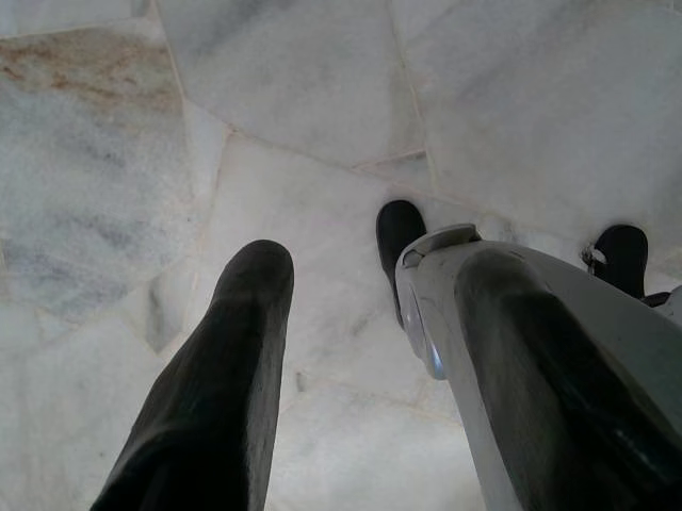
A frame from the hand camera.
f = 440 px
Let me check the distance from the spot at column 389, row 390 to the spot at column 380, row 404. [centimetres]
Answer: 2.6 centimetres
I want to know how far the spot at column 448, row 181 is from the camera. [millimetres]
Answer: 624 millimetres
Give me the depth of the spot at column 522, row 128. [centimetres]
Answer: 60.9 centimetres
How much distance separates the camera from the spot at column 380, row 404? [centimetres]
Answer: 67.3 centimetres
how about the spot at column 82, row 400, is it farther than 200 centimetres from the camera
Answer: No
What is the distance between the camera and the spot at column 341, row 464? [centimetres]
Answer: 69.3 centimetres
